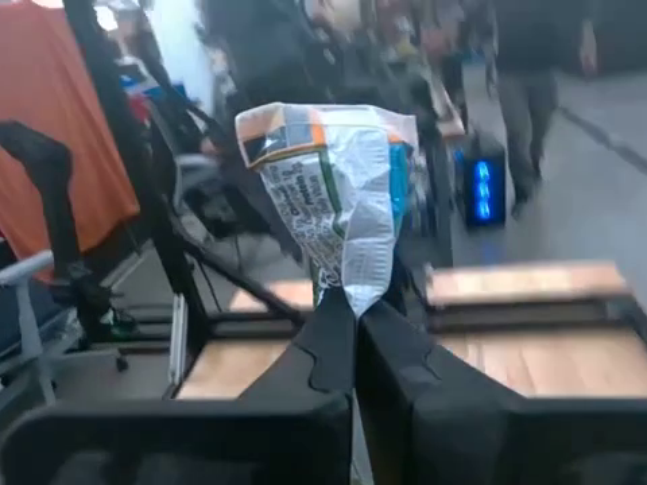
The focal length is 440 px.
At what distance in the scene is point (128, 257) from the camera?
349.3 cm

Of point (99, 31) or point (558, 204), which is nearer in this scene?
point (99, 31)

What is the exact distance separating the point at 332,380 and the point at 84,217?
10.616 feet

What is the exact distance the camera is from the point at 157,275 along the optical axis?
3.184 meters

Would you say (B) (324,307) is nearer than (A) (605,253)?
Yes

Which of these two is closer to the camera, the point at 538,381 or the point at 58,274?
the point at 538,381

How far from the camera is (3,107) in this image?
2355 millimetres

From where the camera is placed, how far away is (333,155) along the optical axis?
9.8 centimetres

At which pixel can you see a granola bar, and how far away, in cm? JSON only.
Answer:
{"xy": [339, 197], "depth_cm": 9.8}

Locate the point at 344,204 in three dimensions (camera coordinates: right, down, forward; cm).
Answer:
(0.5, -0.9, 9.8)

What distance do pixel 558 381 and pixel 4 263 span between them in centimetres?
231.1

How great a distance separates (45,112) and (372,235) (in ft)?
10.436

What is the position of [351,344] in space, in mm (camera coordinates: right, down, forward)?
(5, 18, 75)

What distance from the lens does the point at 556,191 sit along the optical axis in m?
3.197

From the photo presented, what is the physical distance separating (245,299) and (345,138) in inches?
33.50

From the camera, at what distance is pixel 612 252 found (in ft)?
7.857

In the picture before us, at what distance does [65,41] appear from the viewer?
2.821 m

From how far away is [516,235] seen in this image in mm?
2772
